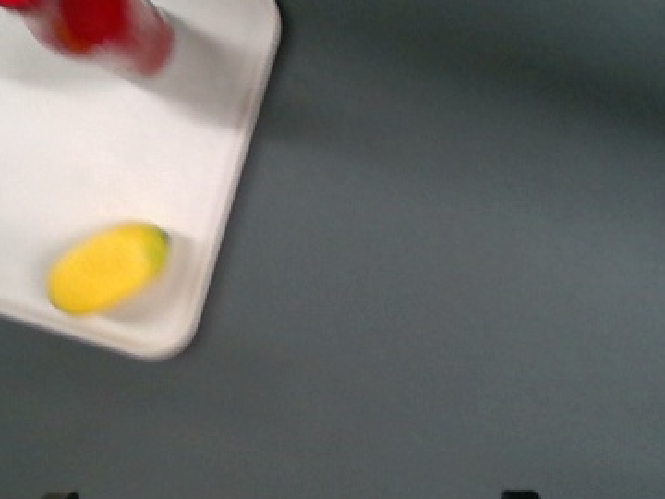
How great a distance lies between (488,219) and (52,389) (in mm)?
329

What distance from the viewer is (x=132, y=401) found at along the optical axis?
1.654ft

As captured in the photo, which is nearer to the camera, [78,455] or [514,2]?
[514,2]

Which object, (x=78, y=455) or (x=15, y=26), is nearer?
(x=15, y=26)

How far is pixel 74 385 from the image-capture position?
0.503 metres

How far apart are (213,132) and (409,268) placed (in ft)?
0.530

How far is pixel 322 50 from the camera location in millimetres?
473

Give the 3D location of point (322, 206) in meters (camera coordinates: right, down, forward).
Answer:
(-0.007, -0.029, 0.485)

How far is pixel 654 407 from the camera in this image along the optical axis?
0.500 meters

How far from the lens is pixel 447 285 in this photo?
1.610 feet

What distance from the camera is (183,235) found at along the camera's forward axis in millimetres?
487

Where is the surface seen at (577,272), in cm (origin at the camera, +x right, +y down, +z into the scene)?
(16.8, 1.6, 48.9)

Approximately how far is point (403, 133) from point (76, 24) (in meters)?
0.225

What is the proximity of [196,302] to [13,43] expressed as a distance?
0.696ft

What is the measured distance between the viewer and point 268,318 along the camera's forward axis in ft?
1.625

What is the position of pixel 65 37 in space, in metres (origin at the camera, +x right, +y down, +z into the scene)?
(-0.125, -0.099, 0.333)

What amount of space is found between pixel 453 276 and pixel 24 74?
12.61 inches

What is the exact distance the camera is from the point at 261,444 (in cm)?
50.7

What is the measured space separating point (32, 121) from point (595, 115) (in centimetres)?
37.9

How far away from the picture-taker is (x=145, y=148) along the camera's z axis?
0.481m
